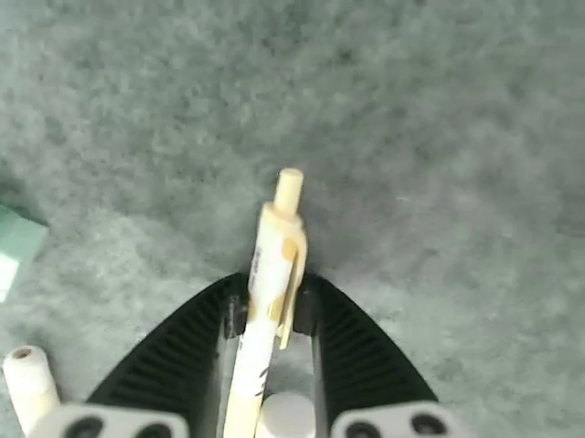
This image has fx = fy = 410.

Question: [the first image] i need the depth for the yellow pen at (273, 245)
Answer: about 115 mm

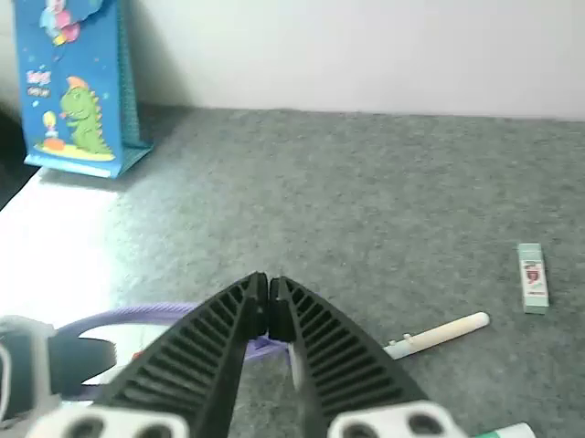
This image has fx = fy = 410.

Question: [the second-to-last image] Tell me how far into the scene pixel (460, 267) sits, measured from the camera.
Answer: about 129 mm

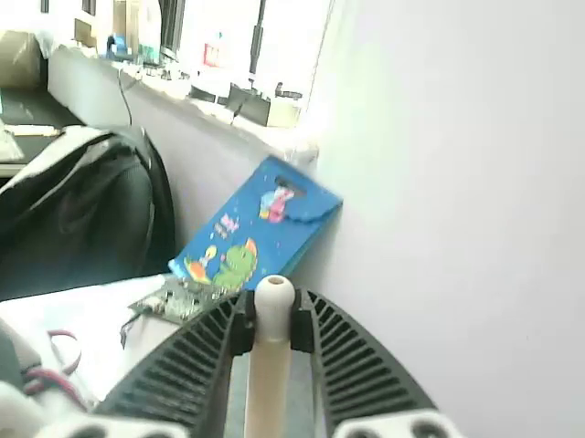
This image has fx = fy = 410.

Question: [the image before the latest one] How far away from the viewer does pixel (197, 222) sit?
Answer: about 514 mm

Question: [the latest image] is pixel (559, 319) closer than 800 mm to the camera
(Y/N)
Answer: Y

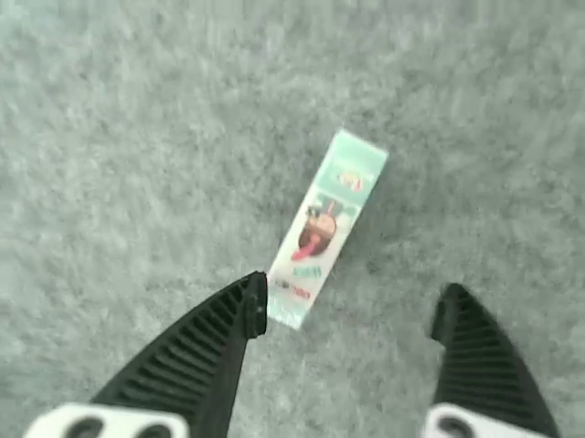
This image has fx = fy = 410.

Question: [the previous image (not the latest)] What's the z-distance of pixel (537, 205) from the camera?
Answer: about 432 mm

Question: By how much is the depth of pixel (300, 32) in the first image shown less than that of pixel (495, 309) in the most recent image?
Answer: 52 mm

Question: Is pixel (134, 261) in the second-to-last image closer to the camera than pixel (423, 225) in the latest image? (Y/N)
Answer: N

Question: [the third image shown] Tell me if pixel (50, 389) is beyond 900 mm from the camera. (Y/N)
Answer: N

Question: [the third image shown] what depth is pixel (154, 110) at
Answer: about 1081 mm

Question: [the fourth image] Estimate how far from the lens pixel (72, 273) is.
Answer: about 145 mm

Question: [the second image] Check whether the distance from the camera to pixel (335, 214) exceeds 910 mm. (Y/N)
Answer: N

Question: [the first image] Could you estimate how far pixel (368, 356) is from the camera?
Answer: about 94 mm

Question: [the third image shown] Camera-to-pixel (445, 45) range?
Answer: about 487 mm

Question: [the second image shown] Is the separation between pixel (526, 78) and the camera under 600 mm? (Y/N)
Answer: Y

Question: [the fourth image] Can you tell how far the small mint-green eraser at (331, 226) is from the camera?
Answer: about 133 mm

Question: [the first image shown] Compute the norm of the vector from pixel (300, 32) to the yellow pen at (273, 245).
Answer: about 55 mm

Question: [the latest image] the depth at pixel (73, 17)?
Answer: about 128 mm

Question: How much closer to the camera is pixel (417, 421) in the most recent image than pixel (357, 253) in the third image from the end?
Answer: 260 mm

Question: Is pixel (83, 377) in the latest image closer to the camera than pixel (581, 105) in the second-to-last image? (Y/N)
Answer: Y

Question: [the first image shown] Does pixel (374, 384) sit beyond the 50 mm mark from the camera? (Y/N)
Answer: Y

